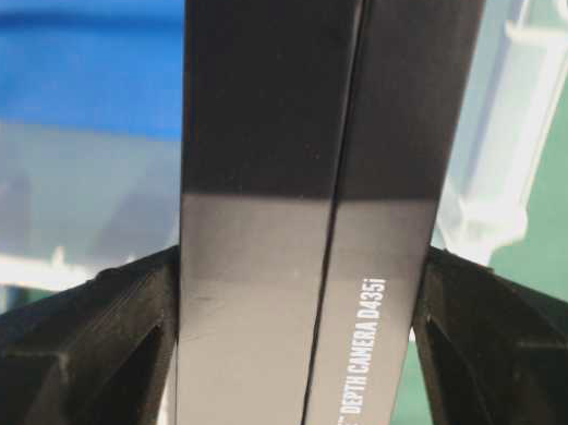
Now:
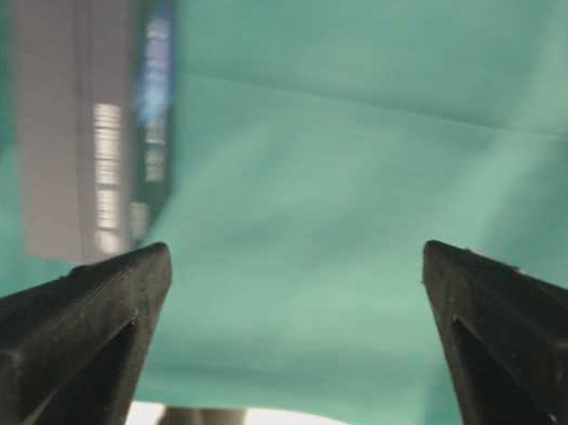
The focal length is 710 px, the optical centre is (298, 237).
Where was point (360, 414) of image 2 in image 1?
out of view
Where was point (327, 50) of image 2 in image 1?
hidden
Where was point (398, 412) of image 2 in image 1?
out of view
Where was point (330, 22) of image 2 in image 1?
hidden
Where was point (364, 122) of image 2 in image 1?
hidden
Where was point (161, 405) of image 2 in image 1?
out of view
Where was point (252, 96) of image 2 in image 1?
hidden
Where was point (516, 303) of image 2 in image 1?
on the gripper
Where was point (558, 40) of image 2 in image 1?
out of view
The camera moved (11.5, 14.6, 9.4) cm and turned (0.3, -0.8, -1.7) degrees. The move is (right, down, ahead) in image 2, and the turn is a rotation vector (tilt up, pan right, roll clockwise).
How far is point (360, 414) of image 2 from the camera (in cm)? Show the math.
In image 1: out of view, so can't triangulate
Depth by eye ≈ 49.2 cm
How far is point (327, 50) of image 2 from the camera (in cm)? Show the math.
In image 1: hidden, so can't triangulate
Depth by eye ≈ 38.1 cm
